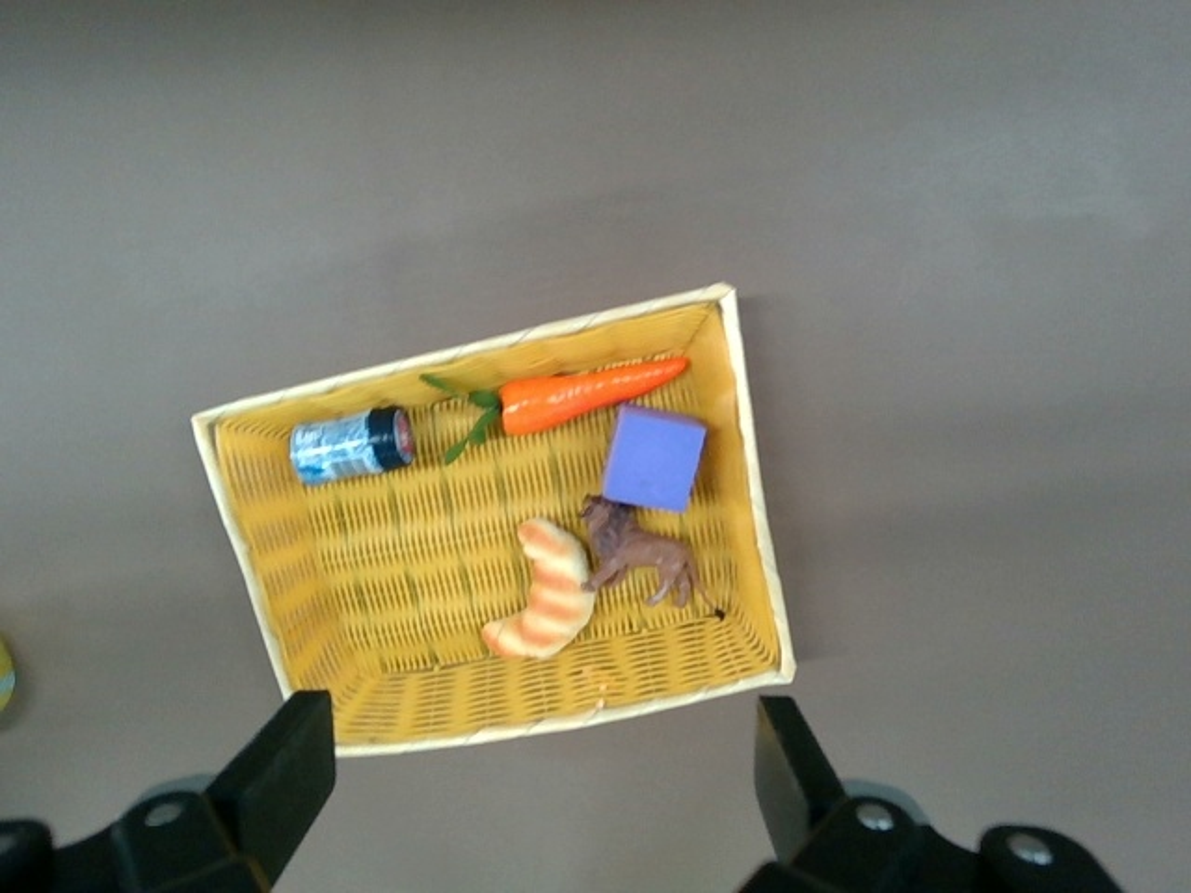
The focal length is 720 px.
Q: camera frame is x right, y down, z forward. where is the small bottle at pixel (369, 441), in centimetres?
A: [-16.6, -0.5, 51.8]
Q: Could you estimate the x, y, z coordinates of the carrot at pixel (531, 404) relative to the camera? I'd like them in centimetres, and the axes are x right, y down, z forward.
A: [-5.0, -3.2, 52.1]
